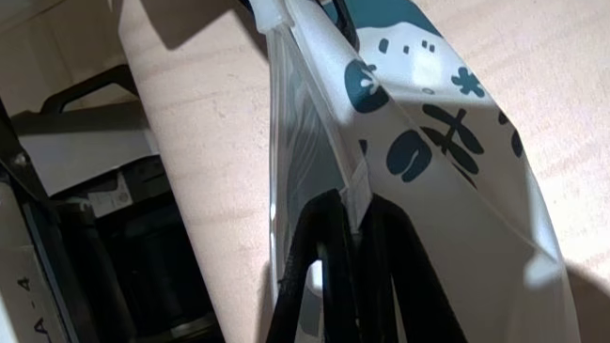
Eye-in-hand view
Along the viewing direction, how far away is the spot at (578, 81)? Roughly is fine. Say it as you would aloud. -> Two hundred forty-two millimetres.
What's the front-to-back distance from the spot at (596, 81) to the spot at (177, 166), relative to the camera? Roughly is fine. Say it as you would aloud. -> Thirty-eight millimetres.
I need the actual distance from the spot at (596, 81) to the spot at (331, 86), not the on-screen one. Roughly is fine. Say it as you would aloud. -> One hundred forty-eight millimetres.
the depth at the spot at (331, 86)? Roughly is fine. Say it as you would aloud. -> One hundred forty-one millimetres.
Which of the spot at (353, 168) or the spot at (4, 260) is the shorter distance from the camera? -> The spot at (353, 168).
